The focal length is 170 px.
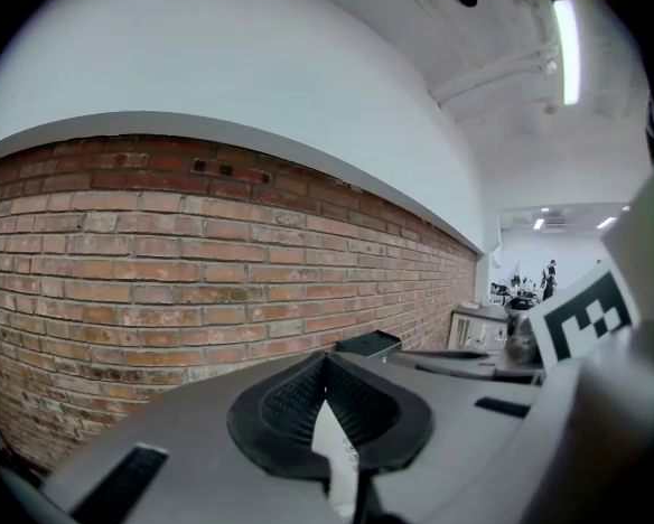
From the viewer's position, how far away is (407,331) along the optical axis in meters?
0.91

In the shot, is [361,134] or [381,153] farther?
[381,153]

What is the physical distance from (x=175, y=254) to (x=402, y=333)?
1.08 m

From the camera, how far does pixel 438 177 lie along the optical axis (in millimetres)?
889

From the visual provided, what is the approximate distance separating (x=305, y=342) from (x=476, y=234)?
6.921ft

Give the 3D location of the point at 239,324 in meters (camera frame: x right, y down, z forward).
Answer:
(-0.250, 0.176, 0.430)

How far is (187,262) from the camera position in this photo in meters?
0.36

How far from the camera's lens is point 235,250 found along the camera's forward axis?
43.2cm

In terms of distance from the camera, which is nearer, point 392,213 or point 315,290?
point 315,290

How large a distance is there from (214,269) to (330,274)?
376mm

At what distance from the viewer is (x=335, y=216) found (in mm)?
621

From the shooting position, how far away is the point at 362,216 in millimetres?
699

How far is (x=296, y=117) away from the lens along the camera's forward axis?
376 mm

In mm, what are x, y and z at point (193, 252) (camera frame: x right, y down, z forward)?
(-345, -27, 369)

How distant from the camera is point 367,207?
719 mm

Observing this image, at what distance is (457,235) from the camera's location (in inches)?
46.94

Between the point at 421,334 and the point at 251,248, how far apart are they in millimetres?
1180

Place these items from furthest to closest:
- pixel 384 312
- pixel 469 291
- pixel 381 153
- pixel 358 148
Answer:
pixel 469 291
pixel 384 312
pixel 381 153
pixel 358 148

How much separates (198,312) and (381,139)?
853mm

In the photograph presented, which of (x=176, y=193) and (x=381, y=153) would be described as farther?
(x=381, y=153)

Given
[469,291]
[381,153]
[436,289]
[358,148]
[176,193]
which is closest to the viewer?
[176,193]

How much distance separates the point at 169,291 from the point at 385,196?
82.1cm

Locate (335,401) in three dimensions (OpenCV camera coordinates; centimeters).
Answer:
(0.6, 8.7, 8.7)
